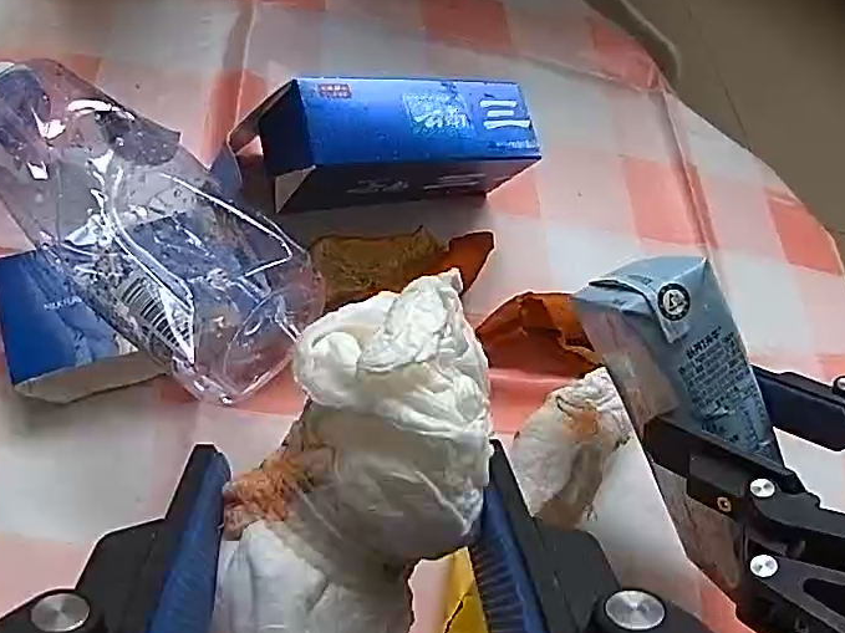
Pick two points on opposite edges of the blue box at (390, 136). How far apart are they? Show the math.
Physical span ≈ 12.9 cm
Edge pixels: (232, 153), (533, 121)
Span in pixels = sqrt((533 - 232)^2 + (153 - 121)^2) = 303 px
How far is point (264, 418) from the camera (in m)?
0.279
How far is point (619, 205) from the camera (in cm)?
38.3
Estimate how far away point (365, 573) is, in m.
0.111
